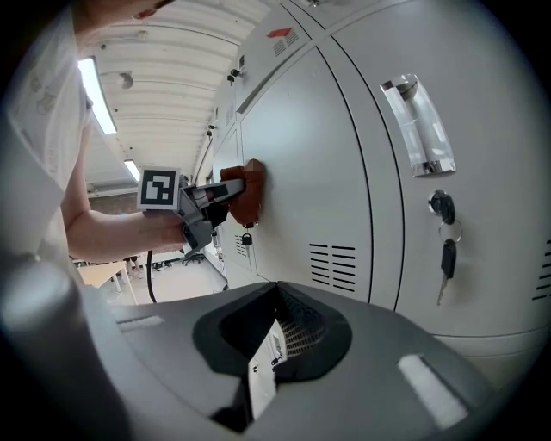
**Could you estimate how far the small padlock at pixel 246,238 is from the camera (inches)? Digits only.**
10.8

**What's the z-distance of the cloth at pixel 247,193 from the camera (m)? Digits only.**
0.242

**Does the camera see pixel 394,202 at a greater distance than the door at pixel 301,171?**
nope

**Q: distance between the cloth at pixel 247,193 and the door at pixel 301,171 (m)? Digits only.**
0.112

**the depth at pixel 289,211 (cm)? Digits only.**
20.9

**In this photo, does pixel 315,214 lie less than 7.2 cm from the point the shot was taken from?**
nope

